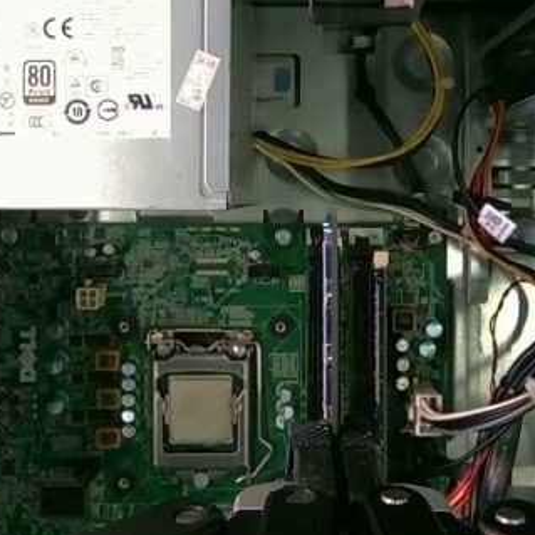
<question>what depth is the CPU socket at
A rough figure will do. Say it as you would aloud.</question>
<answer>thirty-one centimetres</answer>
<question>The CPU socket: how wide? A rough figure will do. Say it as you would aloud.</question>
<answer>four centimetres</answer>
<question>How long is it, the CPU socket? A rough figure will do. Say it as you would aloud.</question>
<answer>six centimetres</answer>
